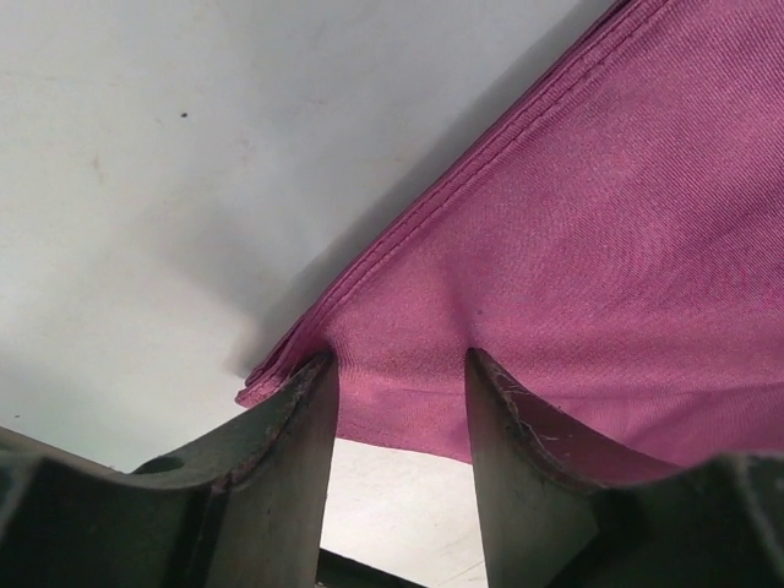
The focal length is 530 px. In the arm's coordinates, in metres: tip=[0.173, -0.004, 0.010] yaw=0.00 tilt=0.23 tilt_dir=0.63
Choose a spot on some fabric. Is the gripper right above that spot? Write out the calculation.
Fabric: at (659, 244)
Going straight down, the gripper lands at: (397, 355)
Gap right in the picture ≈ 0.071 m
Gap up in the picture ≈ 0.029 m
Picture right, in the arm's axes = (cos(yaw), sin(yaw)) = (cos(0.00), sin(0.00)) = (1.000, 0.000)
Picture up, in the arm's axes = (-sin(yaw), cos(yaw)) = (0.000, 1.000)
Move = gap right * picture right + gap up * picture up = 0.071 * (1.000, 0.000) + 0.029 * (0.000, 1.000) = (0.071, 0.029) m
Target = tip + move = (0.173, -0.004) + (0.071, 0.029) = (0.244, 0.025) m
Distance to move = sqrt(0.071^2 + 0.029^2) = 0.077 m
Lined up (within 0.02 m)? 0.077 >= 0.02, so no
